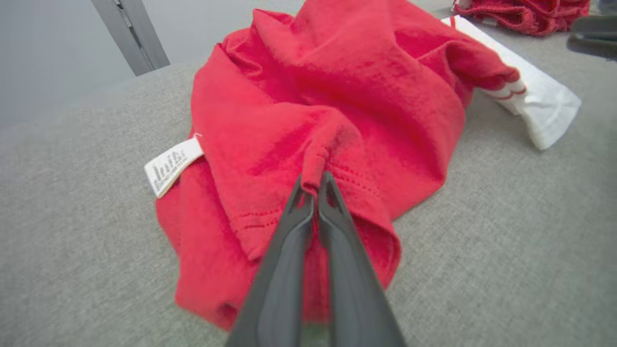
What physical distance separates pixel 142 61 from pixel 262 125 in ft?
1.733

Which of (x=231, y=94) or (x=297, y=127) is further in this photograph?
(x=231, y=94)

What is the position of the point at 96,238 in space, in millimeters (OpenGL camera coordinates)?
(-107, -36, -114)

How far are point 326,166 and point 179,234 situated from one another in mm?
72

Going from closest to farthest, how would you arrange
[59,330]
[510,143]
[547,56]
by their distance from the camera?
[59,330] < [510,143] < [547,56]

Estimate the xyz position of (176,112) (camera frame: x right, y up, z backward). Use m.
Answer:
(-0.104, 0.043, -0.183)

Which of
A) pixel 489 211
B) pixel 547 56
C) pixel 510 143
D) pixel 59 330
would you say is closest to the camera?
pixel 59 330

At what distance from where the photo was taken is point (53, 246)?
111mm

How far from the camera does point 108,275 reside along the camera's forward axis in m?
0.102

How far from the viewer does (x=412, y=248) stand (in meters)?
0.111

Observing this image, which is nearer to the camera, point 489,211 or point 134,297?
point 134,297

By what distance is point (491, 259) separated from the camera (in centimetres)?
10.8

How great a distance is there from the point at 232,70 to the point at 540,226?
22.7cm

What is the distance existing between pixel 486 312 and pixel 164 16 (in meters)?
0.636

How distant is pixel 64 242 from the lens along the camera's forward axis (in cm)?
11.3

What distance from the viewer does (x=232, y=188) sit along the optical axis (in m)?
0.100

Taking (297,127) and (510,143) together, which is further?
(510,143)

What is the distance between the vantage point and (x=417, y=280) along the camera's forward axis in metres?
0.102

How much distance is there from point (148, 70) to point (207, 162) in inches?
20.68

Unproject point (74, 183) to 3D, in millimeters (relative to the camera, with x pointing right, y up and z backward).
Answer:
(-144, -10, -138)

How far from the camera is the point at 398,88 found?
0.397ft

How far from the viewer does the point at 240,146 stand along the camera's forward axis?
114 millimetres
